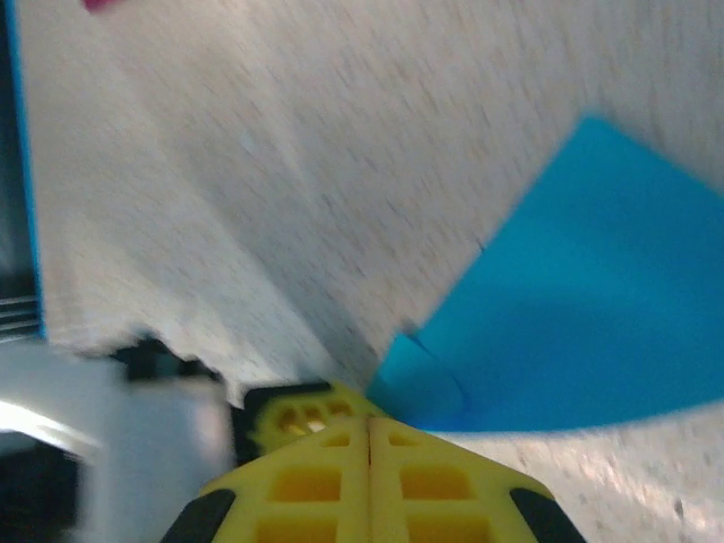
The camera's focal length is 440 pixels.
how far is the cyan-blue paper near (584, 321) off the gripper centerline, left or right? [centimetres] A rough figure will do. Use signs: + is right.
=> 7
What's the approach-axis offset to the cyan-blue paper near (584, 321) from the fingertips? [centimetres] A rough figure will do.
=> 5
